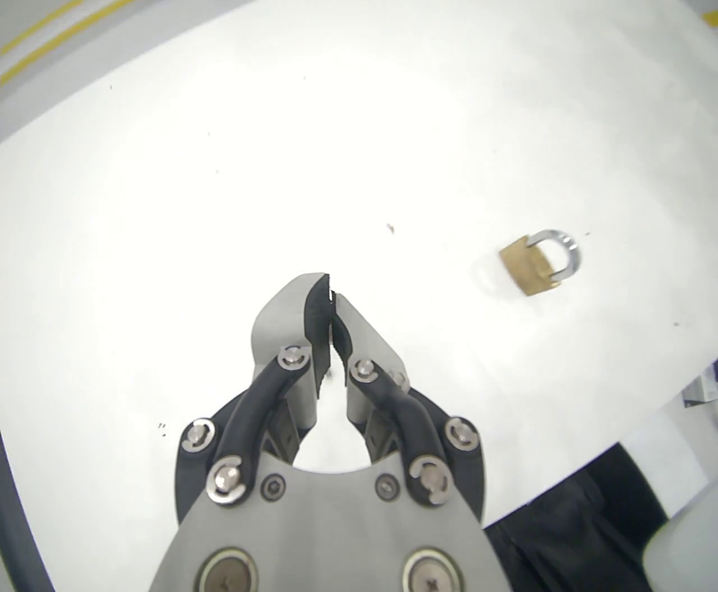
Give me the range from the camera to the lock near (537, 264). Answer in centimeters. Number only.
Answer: 19.8
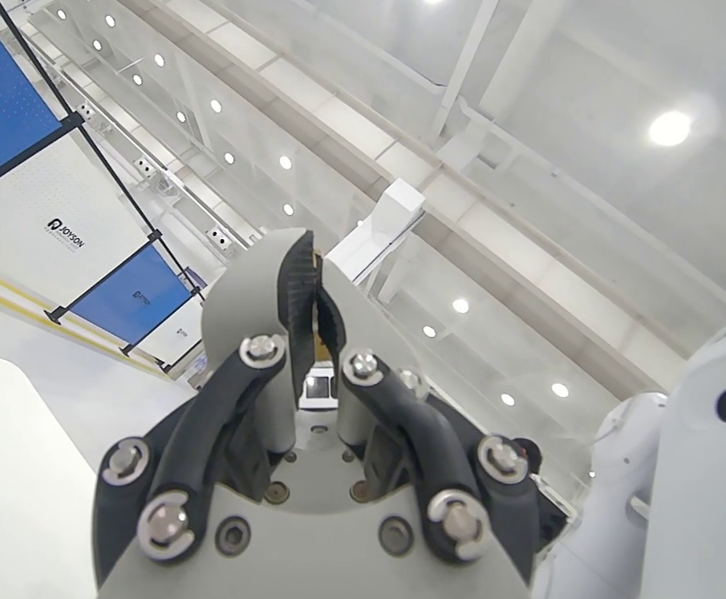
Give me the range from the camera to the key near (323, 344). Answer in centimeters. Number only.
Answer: 13.3
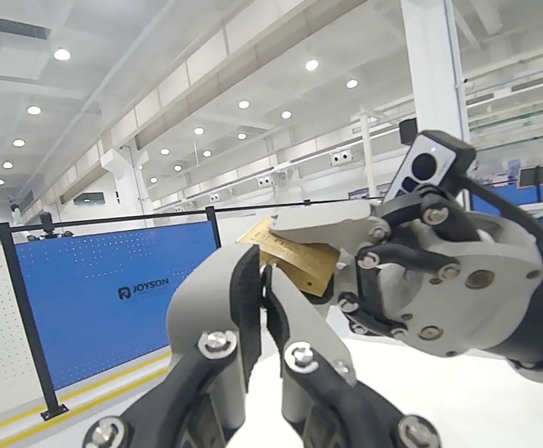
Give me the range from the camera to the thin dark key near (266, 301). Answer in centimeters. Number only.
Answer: 12.9
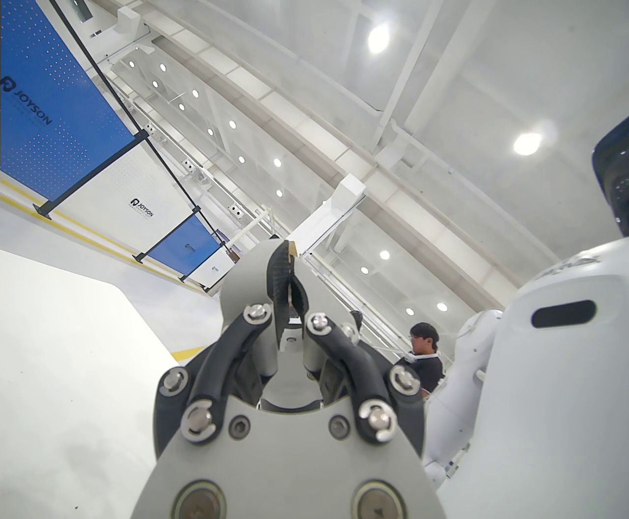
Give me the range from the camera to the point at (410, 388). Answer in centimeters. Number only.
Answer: 8.0
